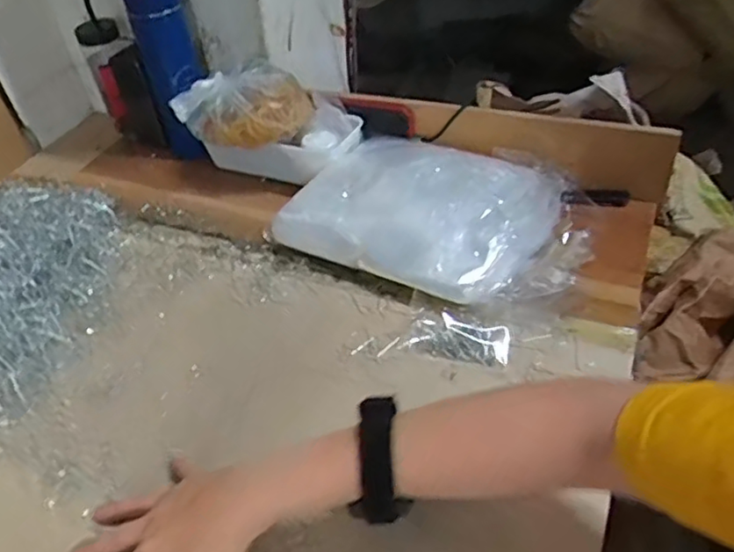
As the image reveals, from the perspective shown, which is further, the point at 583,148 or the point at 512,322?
the point at 583,148

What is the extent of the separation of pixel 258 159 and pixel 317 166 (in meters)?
0.078

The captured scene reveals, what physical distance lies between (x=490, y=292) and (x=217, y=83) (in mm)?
391

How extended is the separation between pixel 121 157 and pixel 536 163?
1.844 ft

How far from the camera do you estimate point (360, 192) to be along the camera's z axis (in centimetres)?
66.3

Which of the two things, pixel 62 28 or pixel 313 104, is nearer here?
pixel 313 104

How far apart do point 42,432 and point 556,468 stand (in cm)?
43.0

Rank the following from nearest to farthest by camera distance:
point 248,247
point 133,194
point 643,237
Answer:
1. point 643,237
2. point 248,247
3. point 133,194

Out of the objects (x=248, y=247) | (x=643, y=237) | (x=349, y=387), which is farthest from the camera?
(x=248, y=247)

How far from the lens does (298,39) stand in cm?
82.7

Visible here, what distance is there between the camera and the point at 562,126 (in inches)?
25.49

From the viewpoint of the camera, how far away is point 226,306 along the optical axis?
636 mm

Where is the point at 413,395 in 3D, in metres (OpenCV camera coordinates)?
(0.040, 0.102, 0.538)

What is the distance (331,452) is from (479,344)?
0.675ft

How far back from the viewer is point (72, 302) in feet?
2.111

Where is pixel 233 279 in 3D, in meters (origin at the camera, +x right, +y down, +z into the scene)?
(-0.141, 0.004, 0.662)

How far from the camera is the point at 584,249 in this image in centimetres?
61.9

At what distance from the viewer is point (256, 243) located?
69.7 cm

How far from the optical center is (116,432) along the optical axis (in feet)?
1.758

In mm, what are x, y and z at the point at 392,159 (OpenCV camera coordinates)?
(28, -129, 695)

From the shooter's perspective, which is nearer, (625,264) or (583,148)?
(625,264)

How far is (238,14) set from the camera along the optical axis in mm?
751

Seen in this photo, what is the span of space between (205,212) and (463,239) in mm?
336
